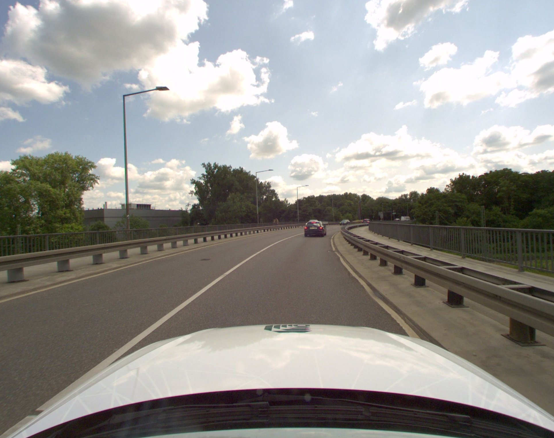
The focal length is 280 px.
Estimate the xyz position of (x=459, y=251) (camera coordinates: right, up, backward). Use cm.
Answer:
(602, -107, -906)

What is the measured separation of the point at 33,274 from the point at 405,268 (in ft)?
31.5

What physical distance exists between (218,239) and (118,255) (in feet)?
32.7

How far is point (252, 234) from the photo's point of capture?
29.0 m

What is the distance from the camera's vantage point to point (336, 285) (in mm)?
6536

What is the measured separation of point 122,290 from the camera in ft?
20.4

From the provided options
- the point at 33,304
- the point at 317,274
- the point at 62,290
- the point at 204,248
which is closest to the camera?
the point at 33,304

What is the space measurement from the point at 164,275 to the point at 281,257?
486 centimetres

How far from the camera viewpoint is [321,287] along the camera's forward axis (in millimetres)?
6383

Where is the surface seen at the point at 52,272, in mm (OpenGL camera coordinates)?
(-6265, -1489, -7970)

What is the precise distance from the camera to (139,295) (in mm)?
5708

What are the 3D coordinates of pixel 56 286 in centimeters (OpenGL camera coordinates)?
(-511, -155, -660)

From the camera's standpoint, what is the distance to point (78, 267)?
8.98 m

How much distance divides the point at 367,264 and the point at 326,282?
8.38ft

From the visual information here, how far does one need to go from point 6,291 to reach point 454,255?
12.4 m

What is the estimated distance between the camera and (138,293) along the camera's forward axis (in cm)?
592

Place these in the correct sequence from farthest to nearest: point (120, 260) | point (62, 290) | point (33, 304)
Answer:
point (120, 260) → point (62, 290) → point (33, 304)

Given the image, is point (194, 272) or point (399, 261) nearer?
point (399, 261)

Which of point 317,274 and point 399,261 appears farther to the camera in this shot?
point 317,274

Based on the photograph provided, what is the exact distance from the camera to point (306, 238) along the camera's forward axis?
76.8 ft

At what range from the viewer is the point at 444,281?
4126 mm

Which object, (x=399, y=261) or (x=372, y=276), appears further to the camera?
(x=372, y=276)

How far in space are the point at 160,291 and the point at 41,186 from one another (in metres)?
97.9
